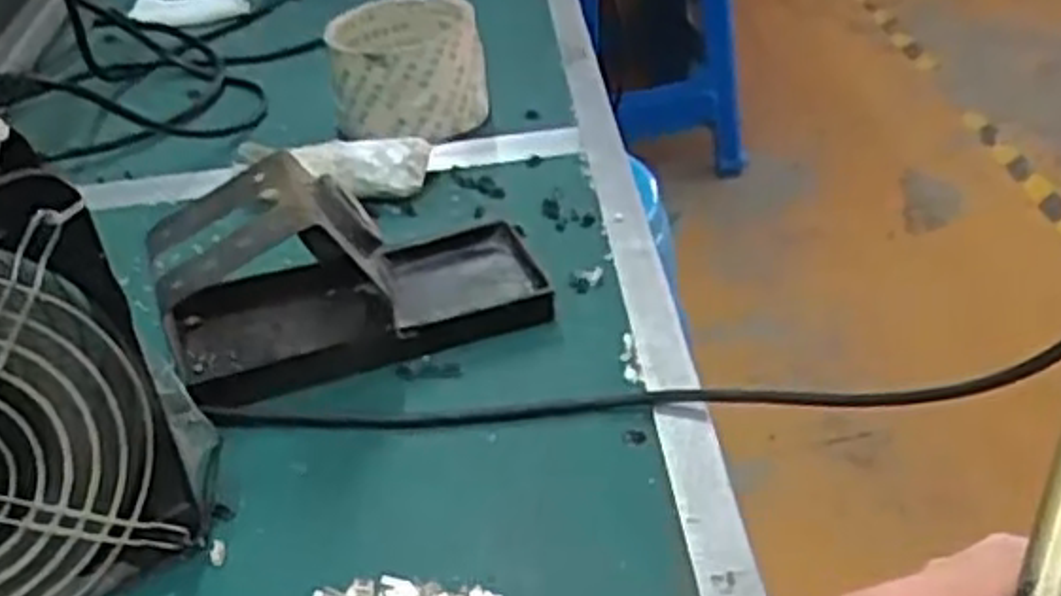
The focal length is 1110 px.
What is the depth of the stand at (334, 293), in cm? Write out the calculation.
Edges: (166, 335), (519, 235)
Real span ≈ 15.2 cm
Apparent span = sqrt((519 - 166)^2 + (335 - 235)^2) = 367 px
Depth = focal length * real span / apparent span = 1110 * 15.2 / 367 = 46.0 cm
